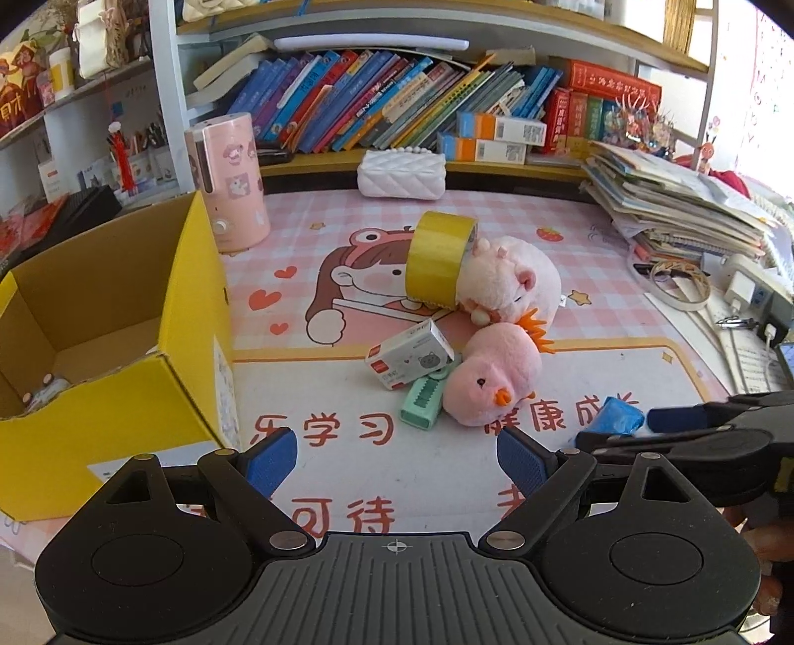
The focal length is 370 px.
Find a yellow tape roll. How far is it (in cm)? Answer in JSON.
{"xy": [437, 258], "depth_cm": 27.7}
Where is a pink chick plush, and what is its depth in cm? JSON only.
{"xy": [492, 382], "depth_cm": 21.9}
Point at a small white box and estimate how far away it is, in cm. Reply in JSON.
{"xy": [410, 360], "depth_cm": 24.6}
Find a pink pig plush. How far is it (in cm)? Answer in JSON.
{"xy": [511, 278], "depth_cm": 23.5}
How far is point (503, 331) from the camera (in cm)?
23.6
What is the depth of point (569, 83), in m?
0.50
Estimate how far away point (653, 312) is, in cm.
33.6
